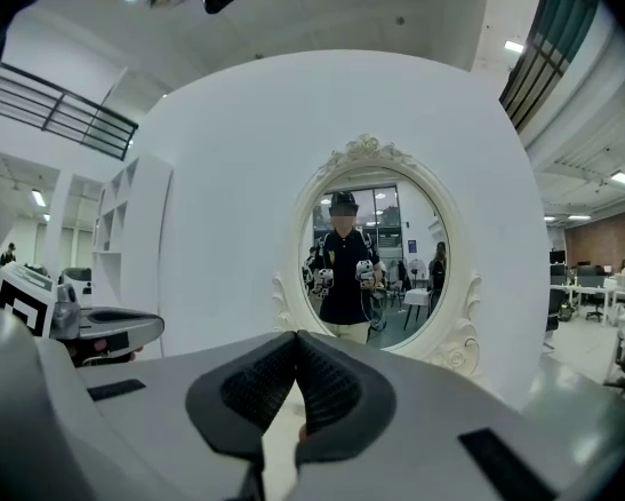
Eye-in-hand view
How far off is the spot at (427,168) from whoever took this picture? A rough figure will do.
18 inches
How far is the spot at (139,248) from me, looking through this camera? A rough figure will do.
31 inches
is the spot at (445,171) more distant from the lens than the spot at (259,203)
Nope
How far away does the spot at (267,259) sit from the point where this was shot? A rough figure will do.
24 inches
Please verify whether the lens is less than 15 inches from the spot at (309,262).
Nope
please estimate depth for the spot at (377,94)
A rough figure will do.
22 inches
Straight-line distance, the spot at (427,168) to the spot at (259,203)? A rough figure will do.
24 inches
